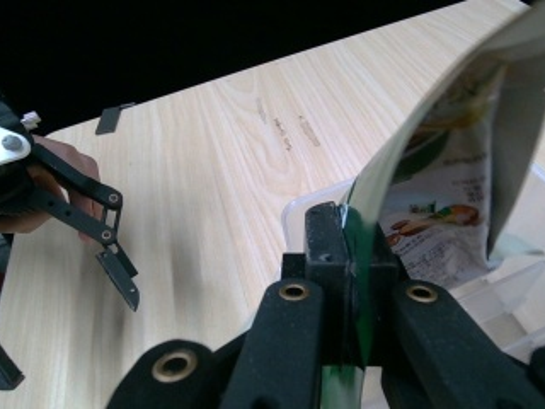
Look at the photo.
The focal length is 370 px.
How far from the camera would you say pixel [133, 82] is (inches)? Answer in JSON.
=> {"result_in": 24.9}
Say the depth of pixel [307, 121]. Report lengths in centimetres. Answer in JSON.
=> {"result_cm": 37.1}
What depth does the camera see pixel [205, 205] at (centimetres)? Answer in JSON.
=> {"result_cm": 33.0}
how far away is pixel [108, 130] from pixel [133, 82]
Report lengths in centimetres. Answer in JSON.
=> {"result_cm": 24.3}
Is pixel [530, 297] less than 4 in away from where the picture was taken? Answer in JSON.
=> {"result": false}
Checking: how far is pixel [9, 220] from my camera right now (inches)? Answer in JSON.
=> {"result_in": 9.4}
